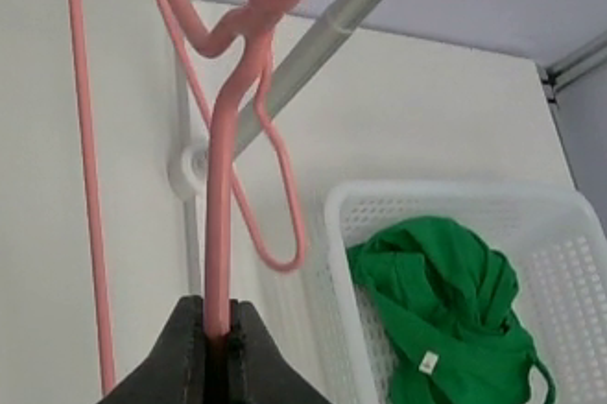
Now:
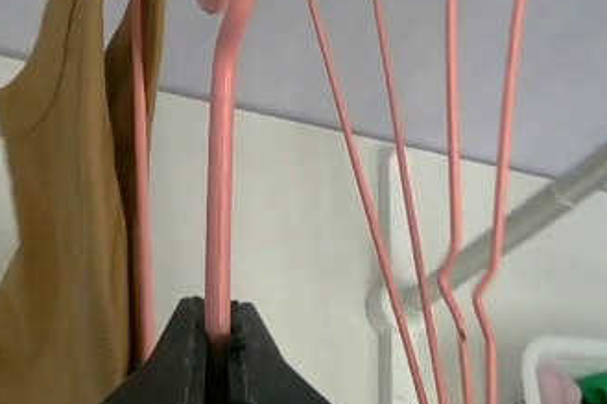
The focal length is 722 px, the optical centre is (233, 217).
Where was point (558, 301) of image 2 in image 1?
[367, 150]
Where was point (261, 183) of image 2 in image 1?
[38, 51]
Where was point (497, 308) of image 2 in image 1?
[306, 163]
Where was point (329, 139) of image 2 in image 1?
out of view
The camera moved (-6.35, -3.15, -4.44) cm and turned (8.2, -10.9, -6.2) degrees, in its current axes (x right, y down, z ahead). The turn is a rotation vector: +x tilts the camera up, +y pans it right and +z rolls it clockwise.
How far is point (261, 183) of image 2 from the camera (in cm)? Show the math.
In image 1: (38, 51)
Lens distortion: small
Corrected for the turn = (38, 51) rotated by (-8.2, 10.9, 6.2) degrees = (195, 149)
Parallax in x = 195 - 261 = -66 px
Pixels from centre = 195 - 233 = -38 px
Depth = (focal length · move right - pixels from centre · move ahead) / parallax = (722 · (-6.35) - (-38) · (-4.44)) / (-66) = (-4584.7 - 168.72) / (-66) = -4753.42 / (-66) = 72.0 cm
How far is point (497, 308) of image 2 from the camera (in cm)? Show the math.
In image 1: (306, 163)
Lens distortion: small
Corrected for the turn = (306, 163) rotated by (-8.2, 10.9, 6.2) degrees = (449, 283)
Parallax in x = 449 - 497 = -48 px
Pixels from centre = 449 - 233 = 216 px
Depth = (focal length · move right - pixels from centre · move ahead) / parallax = (722 · (-6.35) - 216 · (-4.44)) / (-48) = (-4584.7 - (-959.04)) / (-48) = -3625.66 / (-48) = 75.5 cm
